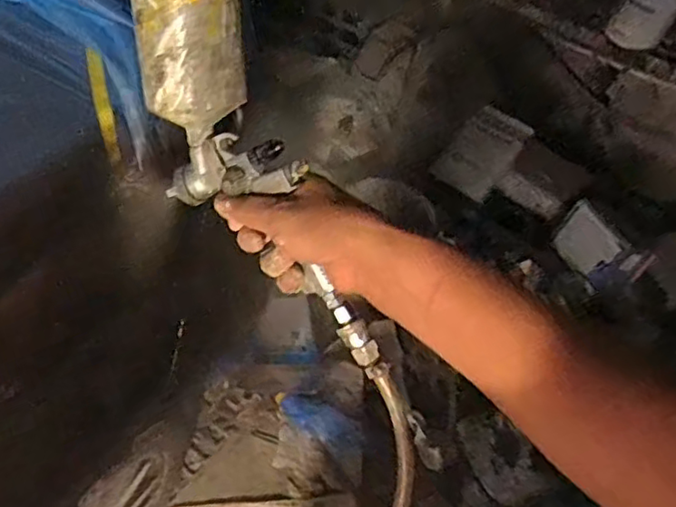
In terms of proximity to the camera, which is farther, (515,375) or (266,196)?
(266,196)

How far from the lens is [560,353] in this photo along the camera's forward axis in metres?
0.41

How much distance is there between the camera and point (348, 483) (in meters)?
1.45

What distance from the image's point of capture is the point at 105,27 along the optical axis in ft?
2.06

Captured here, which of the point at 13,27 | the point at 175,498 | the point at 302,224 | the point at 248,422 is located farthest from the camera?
the point at 248,422

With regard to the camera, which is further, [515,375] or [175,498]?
[175,498]

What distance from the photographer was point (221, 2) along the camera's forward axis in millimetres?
454

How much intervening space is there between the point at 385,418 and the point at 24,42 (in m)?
1.17

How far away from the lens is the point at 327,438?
1.49 metres

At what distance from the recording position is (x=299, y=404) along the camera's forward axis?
1519mm

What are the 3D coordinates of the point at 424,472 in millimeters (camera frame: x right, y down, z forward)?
(177, 480, 1471)

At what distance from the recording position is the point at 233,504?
4.640ft

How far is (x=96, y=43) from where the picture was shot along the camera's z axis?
0.62 metres

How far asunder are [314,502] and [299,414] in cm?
19.1

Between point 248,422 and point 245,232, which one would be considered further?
point 248,422

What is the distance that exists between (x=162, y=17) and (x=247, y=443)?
49.08 inches

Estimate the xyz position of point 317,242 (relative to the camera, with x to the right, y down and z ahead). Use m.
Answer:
(-0.018, -0.009, 0.471)

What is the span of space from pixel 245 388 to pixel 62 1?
1084 mm

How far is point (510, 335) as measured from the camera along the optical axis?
1.403 ft

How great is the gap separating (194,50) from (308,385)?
3.814 feet

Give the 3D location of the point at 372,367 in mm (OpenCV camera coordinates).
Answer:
(23, 88, 505)

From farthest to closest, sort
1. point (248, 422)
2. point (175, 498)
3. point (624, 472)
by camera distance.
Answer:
1. point (248, 422)
2. point (175, 498)
3. point (624, 472)

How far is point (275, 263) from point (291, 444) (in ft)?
3.60
